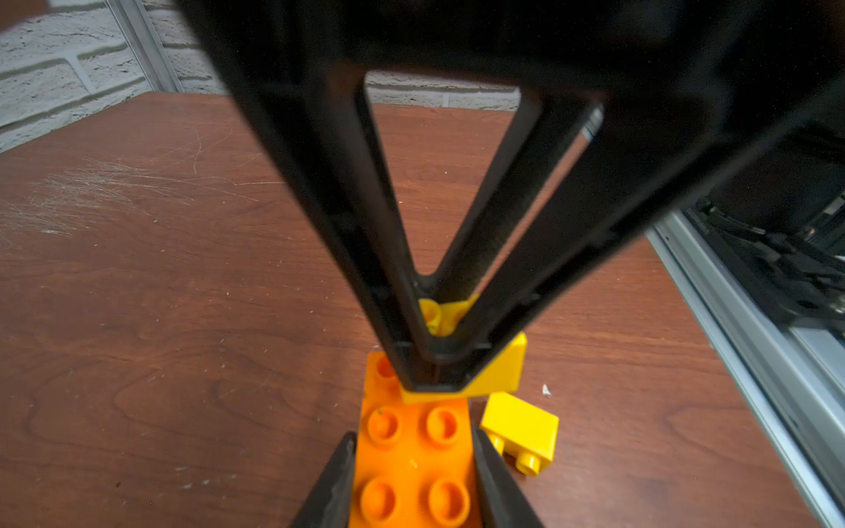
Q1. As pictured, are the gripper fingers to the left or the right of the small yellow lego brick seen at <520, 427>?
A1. left

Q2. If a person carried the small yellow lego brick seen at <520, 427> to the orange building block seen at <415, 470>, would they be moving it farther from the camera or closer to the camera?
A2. closer

